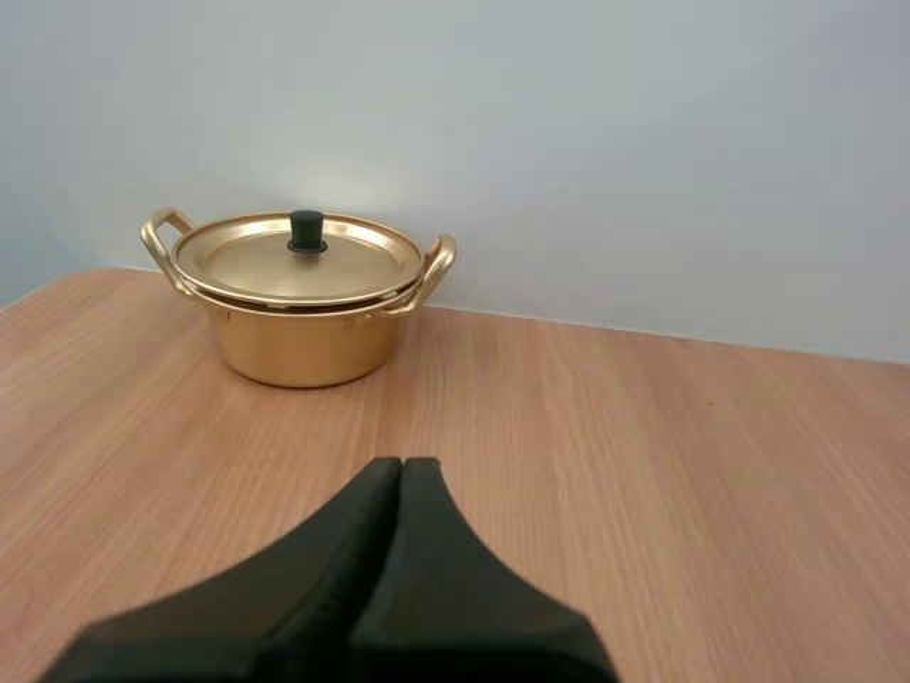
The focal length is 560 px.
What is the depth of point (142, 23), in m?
0.400
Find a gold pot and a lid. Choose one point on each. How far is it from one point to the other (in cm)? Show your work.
Gold pot: pixel (307, 292), depth: about 33.4 cm
Lid: pixel (302, 256), depth: about 37.7 cm
Gap in the image plane: about 3.2 cm
Depth gap = 37.7 - 33.4 = 4.3 cm
Total distance = sqrt(gap in the image plane^2 + depth gap^2) = sqrt(3.2^2 + 4.3^2) = 5.4 cm
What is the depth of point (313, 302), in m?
0.322
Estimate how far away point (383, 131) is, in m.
0.432
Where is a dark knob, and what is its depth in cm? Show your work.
Position in the image: (304, 221)
Opposite edges: (307, 211), (307, 252)
Size in the image = 252 - 211 = 41 px
Actual size: about 2.8 cm
Distance from the camera = focal length * actual size / size in the image = 560 * 2.8 / 41 = 38.2 cm
